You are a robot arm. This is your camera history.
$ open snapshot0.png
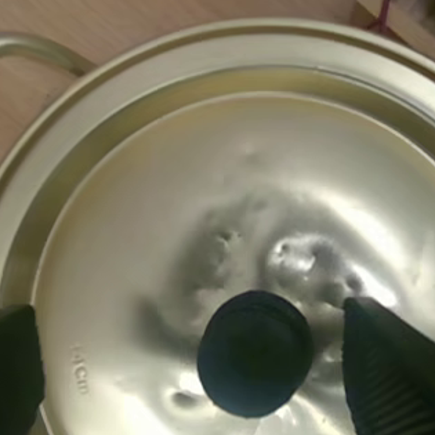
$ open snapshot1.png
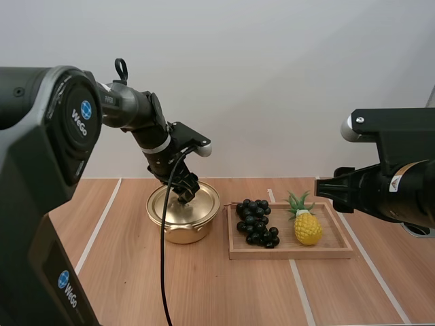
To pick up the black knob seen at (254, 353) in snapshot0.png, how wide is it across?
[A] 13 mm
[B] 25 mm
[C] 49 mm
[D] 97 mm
B
